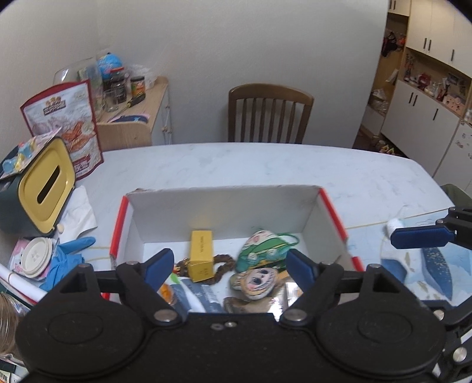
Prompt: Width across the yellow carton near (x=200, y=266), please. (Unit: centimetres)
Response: 3.0 centimeters

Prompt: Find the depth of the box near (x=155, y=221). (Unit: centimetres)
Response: 30.6 centimeters

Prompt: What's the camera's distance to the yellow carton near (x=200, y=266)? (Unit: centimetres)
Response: 26.8 centimeters

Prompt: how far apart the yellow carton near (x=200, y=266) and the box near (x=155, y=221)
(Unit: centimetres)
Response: 9.8 centimeters

